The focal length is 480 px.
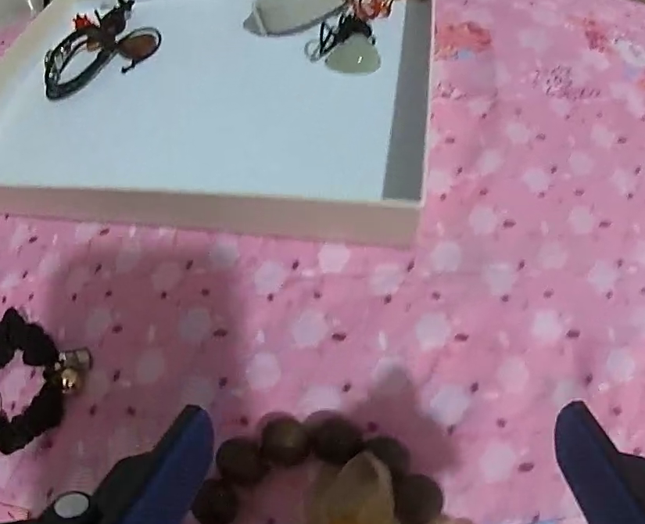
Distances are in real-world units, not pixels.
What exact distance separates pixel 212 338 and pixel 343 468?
8.2cm

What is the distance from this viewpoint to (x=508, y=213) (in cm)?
22.6

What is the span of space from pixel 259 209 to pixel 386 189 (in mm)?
67

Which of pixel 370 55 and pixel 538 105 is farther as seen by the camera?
pixel 370 55

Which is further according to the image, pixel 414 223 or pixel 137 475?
pixel 414 223

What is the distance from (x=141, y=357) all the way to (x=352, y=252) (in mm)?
110

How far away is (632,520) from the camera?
0.205 feet

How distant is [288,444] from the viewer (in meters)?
0.174

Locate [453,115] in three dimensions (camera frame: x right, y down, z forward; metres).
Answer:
(0.075, -0.086, 0.265)

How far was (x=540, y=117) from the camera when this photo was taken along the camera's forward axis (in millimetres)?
254

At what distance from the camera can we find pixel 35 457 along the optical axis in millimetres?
183

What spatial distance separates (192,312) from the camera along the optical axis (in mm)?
216

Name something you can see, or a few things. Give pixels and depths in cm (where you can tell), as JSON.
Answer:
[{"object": "white band", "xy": [295, 5]}, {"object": "crinkled black fabric scrunchie", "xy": [16, 391], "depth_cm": 20.2}, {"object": "pale jade pendant", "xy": [352, 59], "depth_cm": 28.6}, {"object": "round wooden bead bracelet", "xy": [255, 522]}]

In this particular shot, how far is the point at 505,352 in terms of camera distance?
0.193 m

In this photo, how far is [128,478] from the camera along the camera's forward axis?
0.082 metres

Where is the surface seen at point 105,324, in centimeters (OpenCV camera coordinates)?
(-10.6, 2.9, 21.6)

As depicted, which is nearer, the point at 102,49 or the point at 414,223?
the point at 414,223

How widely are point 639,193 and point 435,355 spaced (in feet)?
0.492
